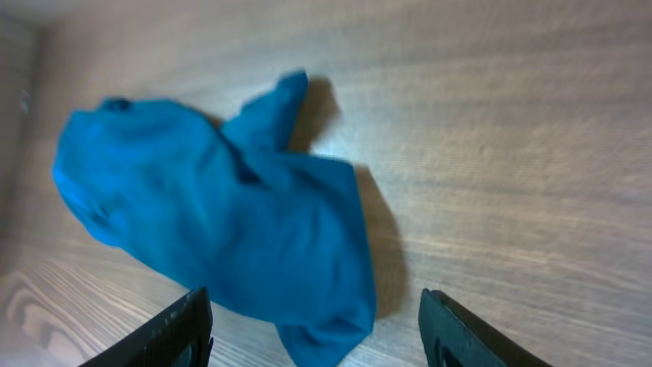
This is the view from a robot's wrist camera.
### Depth reading at the surface at column 330, row 185?
(a) 11.5 cm
(b) 27.6 cm
(c) 17.8 cm
b

### Depth reading at the surface at column 257, row 310?
(a) 28.2 cm
(b) 46.4 cm
a

### Depth reading at the surface at column 239, row 254?
(a) 61.1 cm
(b) 29.0 cm
b

### Depth reading at the surface at column 347, row 188?
(a) 50.9 cm
(b) 14.7 cm
(c) 27.4 cm
(d) 94.7 cm
c

### Depth reading at the surface at column 323, row 263?
(a) 5.7 cm
(b) 25.8 cm
(c) 12.1 cm
b

### Depth reading at the surface at column 374, row 348?
(a) 41.1 cm
(b) 26.1 cm
(c) 16.6 cm
(d) 10.6 cm
b

### Let me know the depth of the surface at column 505, row 96.
(a) 23.4 cm
(b) 39.3 cm
a

### What's the spatial distance between the surface at column 330, row 185 and the surface at column 347, row 188 in centimetres?
1.5 cm

